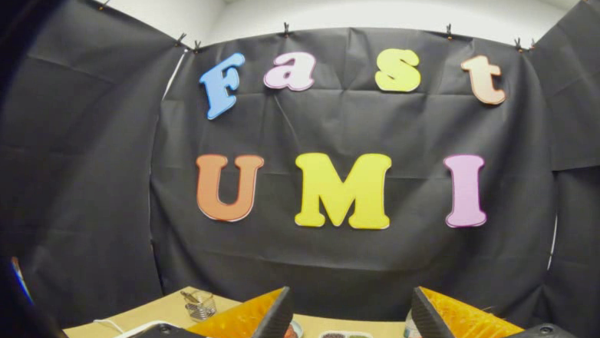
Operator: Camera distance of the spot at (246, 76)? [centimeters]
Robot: In camera coordinates, the spot at (246, 76) has a depth of 105.8 centimeters.
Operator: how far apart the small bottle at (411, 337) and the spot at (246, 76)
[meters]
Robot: The Euclidean distance from the small bottle at (411, 337) to the spot at (246, 76) measures 1.256 meters.
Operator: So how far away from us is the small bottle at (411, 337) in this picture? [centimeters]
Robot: Measured from the camera, the small bottle at (411, 337) is 41.1 centimeters away.
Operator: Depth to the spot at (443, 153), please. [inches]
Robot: Seen from the camera, the spot at (443, 153) lies at a depth of 30.1 inches.
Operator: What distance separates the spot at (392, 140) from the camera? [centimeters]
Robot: In this image, the depth of the spot at (392, 140) is roughly 83.1 centimeters.
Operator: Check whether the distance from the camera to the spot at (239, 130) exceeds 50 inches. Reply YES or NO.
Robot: NO
